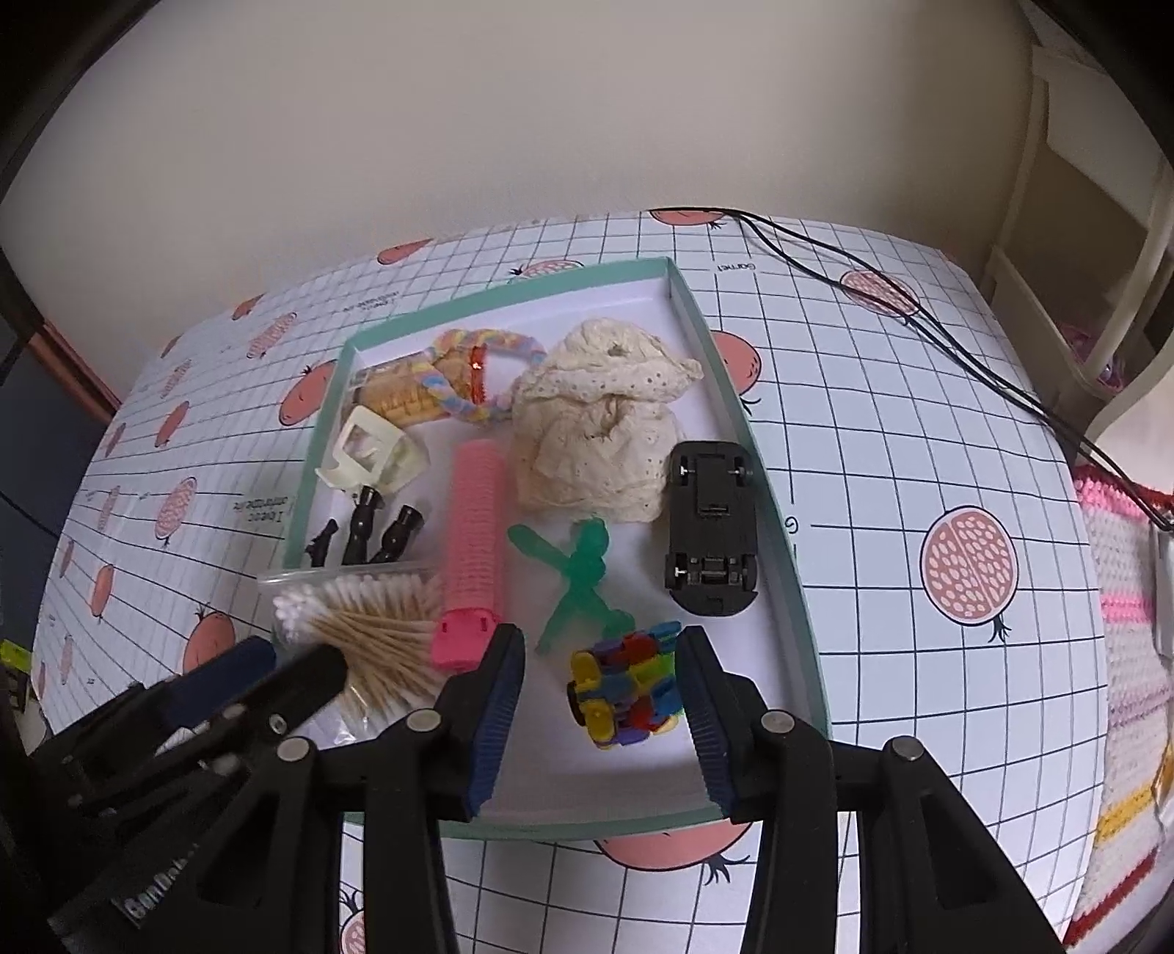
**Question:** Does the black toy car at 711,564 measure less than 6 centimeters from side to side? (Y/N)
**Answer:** Y.

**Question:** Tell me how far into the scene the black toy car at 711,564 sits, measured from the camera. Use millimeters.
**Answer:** 166 millimeters.

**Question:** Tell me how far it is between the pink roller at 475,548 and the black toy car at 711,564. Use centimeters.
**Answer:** 9.4 centimeters.

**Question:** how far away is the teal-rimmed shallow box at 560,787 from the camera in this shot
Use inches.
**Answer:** 6.1 inches.

